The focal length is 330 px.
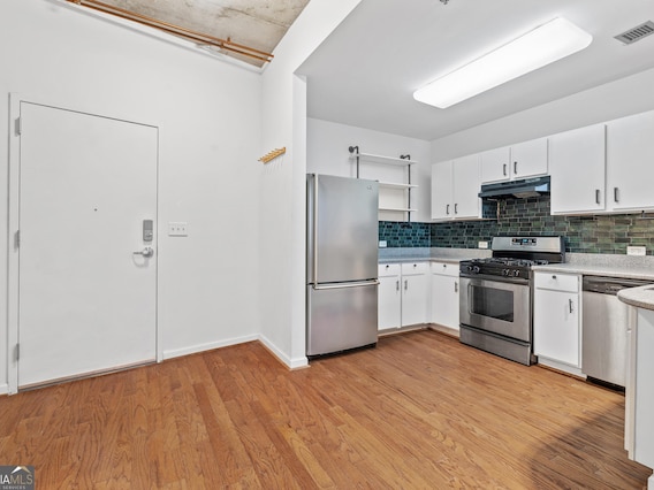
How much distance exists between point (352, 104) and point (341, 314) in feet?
7.34

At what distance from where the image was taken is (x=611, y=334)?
2475 millimetres

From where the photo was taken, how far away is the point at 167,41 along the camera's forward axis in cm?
302

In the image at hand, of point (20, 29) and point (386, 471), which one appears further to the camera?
point (20, 29)

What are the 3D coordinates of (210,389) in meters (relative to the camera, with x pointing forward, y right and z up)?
(2.48, -0.89, -1.10)

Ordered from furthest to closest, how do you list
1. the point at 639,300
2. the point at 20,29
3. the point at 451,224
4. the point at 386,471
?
the point at 451,224 → the point at 20,29 → the point at 386,471 → the point at 639,300

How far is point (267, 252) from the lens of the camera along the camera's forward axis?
3383 millimetres

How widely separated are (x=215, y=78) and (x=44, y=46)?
1.31m

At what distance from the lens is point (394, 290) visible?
3.80m

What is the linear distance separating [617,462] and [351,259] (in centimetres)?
225

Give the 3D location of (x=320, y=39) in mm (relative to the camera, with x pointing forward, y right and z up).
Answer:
(2426, -48, 1532)

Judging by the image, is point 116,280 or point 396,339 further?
point 396,339

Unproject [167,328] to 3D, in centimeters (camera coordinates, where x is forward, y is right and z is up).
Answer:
(306, -150, -78)

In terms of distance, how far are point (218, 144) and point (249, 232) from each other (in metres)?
0.96

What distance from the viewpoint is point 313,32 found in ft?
8.26

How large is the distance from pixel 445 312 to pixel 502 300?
0.80 metres

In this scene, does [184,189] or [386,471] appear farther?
[184,189]

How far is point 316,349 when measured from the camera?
306 cm

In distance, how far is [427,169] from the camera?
4814 millimetres

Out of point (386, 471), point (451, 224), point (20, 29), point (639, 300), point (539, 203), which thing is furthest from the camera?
point (451, 224)

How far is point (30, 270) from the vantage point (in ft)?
8.16

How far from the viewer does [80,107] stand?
265 centimetres

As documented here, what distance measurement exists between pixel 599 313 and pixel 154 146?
13.1 feet
